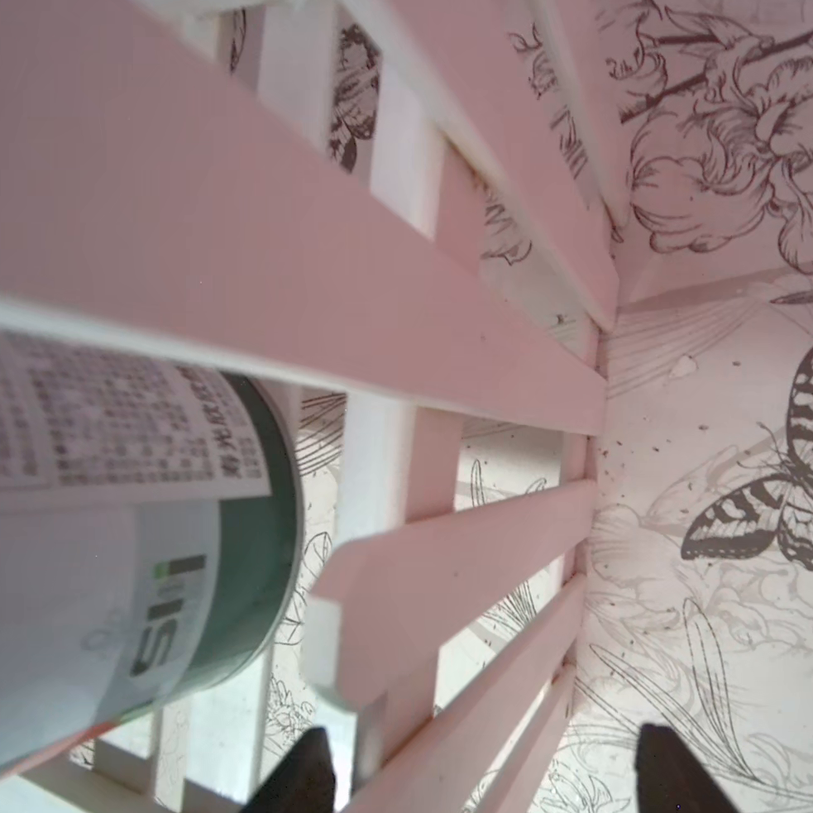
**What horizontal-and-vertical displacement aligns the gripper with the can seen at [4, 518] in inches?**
2.3 in to the left and 2.0 in up, roughly.

